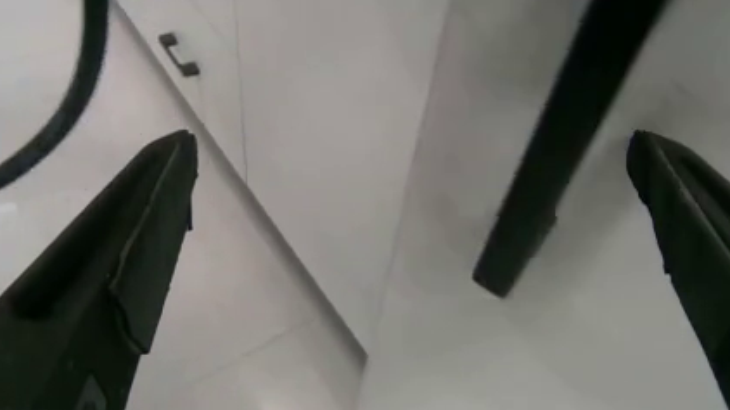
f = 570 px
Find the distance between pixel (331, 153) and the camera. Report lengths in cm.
52.7 cm.
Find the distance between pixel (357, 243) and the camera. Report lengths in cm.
55.8 cm.
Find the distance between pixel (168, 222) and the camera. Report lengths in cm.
11.2 cm.
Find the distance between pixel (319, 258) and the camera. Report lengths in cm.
65.9 cm.
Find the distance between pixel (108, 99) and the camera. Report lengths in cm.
102.0 cm.
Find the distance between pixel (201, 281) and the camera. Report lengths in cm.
79.6 cm.
